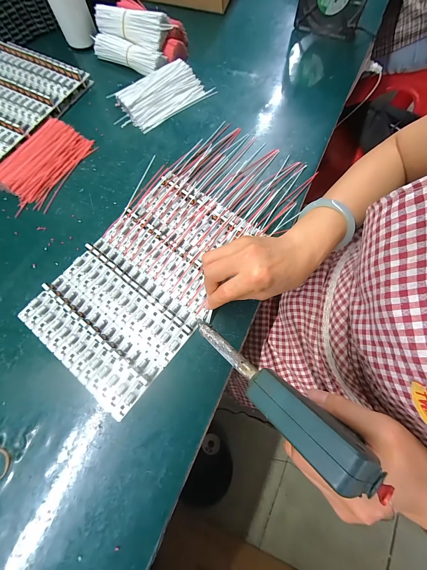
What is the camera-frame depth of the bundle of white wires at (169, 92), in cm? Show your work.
Opposite edges: (113, 123), (196, 76)
Physical size across the view ≈ 16.9 cm
Size in pixels = √((196 - 113)² + (123 - 76)²) = 95 px
Focal length ≈ 230 px
Depth = focal length · physical size / size in pixels = 230 · 16.9 / 95 = 40.9 cm
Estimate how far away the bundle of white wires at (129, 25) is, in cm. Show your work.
Opposite edges: (95, 17), (172, 28)
Physical size across the view ≈ 14.4 cm
Size in pixels = √((172 - 95)² + (28 - 17)²) = 78 px
Depth = focal length · physical size / size in pixels = 230 · 14.4 / 78 = 42.5 cm
